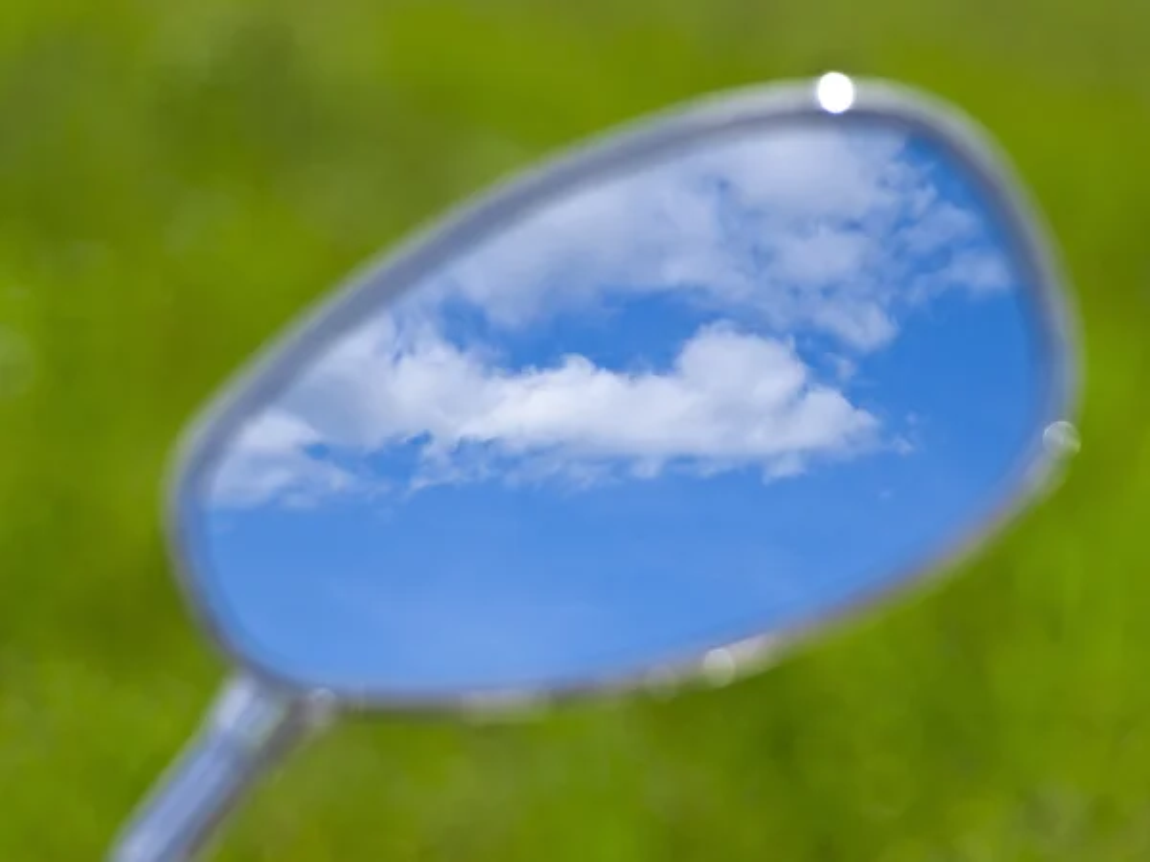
- From where this photo was taken, how far away is the mirror glass at <635, 424>, in mm? Digits only.
= 397
- What depth does the camera see the mirror rim at <587, 171> at, in mm? Digits only.
= 432
- distance from camera to the point at <403, 499>, in mm? Digits only.
= 392
- i need the depth for the point at <581, 263>
Give it in mm. Digits only.
= 429
